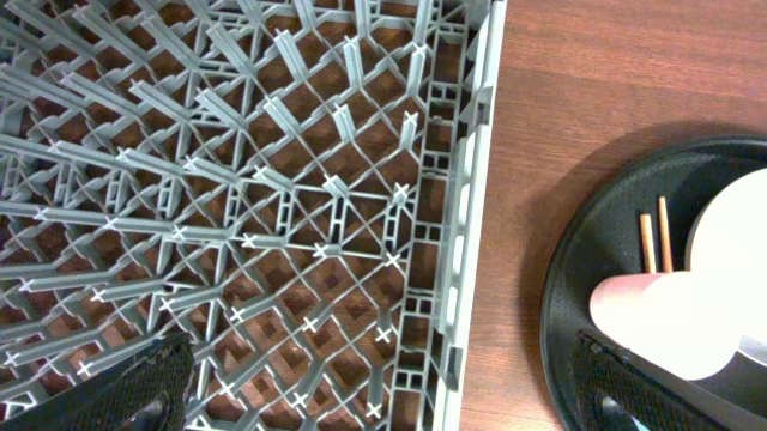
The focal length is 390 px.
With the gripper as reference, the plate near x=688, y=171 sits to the right.
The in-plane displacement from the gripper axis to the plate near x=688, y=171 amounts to 295 mm right and 53 mm down.
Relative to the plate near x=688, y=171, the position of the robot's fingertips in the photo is lower.
